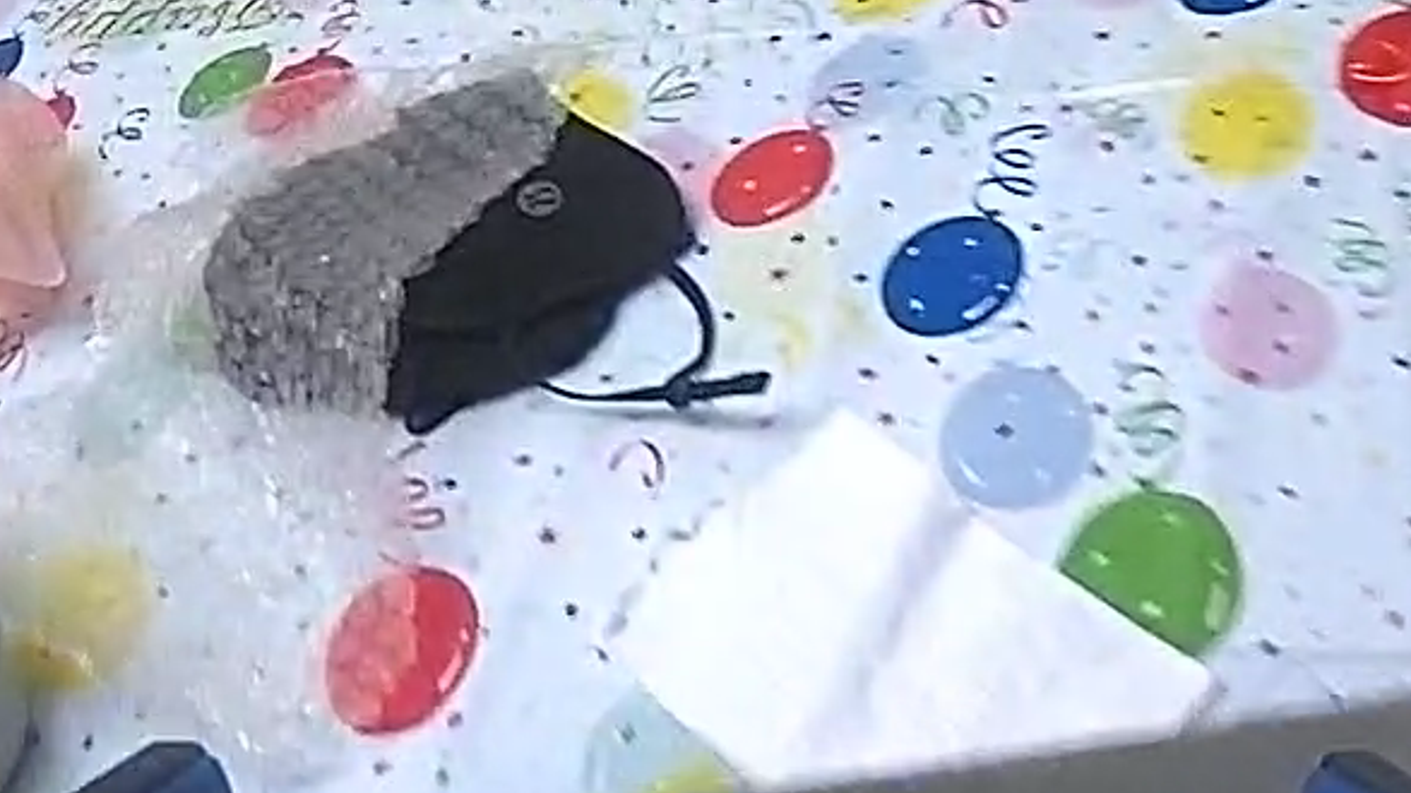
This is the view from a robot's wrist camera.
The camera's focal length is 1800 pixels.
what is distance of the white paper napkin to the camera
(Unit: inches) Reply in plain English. The camera sees the white paper napkin at a depth of 15.9 inches.
